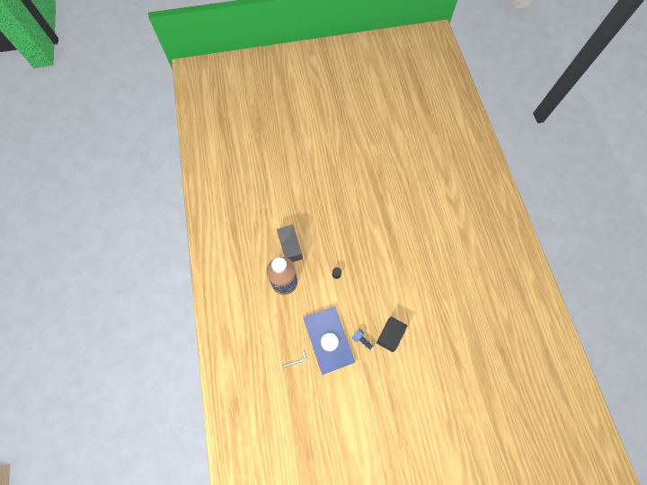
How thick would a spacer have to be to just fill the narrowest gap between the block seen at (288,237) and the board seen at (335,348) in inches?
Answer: 5
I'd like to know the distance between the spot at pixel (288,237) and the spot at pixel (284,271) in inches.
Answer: 5
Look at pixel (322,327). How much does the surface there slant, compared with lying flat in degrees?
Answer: 0
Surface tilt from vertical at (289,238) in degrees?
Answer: 90
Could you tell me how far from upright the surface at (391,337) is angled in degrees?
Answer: 90
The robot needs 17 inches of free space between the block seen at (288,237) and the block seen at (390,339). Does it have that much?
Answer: Nope
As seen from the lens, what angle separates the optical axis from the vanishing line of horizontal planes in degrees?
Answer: 70
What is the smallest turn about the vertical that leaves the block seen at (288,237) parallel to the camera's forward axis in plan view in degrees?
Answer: 19
